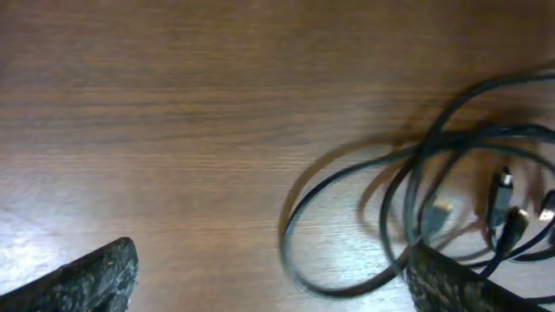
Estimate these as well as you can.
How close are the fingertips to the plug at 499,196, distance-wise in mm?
About 223 millimeters straight-line.
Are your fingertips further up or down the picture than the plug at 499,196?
The fingertips are further down in the picture.
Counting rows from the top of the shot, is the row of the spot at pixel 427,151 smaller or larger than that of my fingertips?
The row number is smaller for the spot at pixel 427,151.
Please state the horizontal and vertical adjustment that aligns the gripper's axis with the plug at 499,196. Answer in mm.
It's 180 millimeters to the right and 56 millimeters down in the gripper's frame.
